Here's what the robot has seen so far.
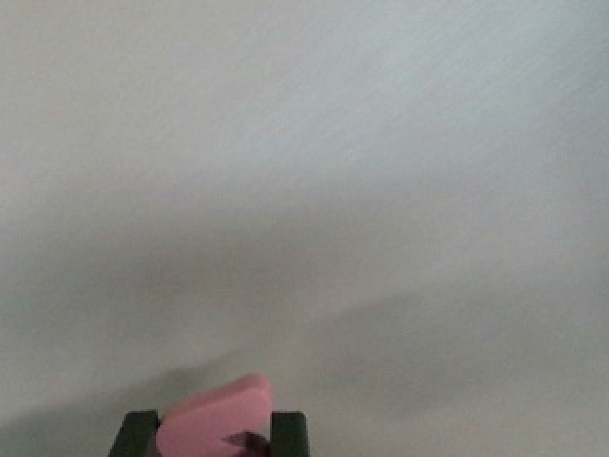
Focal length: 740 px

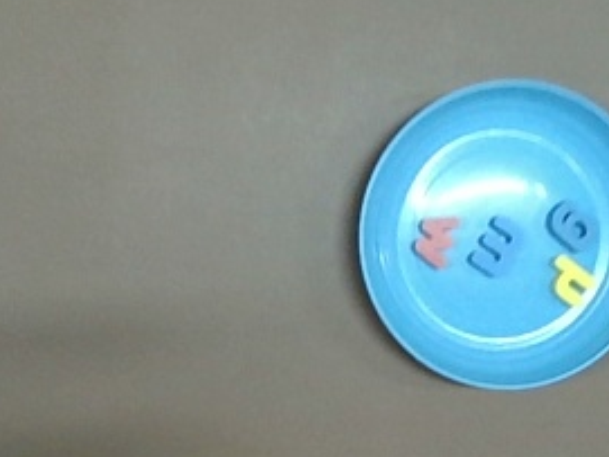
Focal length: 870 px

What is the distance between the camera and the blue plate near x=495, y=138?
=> Roughly 57.7 centimeters.
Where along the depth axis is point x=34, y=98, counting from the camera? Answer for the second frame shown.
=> Depth: 55.7 centimeters.
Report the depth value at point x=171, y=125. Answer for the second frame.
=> Its depth is about 56.5 centimeters.
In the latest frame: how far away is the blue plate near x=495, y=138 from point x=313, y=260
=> I get 14.3 centimeters.
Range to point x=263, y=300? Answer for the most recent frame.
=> Somewhere near 57.1 centimeters.
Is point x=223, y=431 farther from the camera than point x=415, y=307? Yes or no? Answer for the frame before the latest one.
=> No
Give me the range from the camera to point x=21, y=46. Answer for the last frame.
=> Its depth is about 55.6 centimeters.
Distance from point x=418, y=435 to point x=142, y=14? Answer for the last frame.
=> My estimate is 33.0 centimeters.
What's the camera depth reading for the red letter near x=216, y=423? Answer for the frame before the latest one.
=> The red letter near x=216, y=423 sits about 14.9 centimeters away.
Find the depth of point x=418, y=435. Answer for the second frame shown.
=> Depth: 58.1 centimeters.
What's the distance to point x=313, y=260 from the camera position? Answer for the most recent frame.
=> I'd say 57.4 centimeters.
